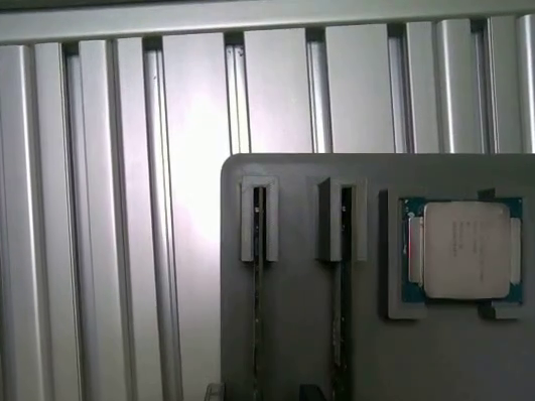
The true width of the processor at (462,252) is 2.0 in.
Taking depth into account, the ram at (259,301) and the processor at (462,252) are 3.6 in apart.
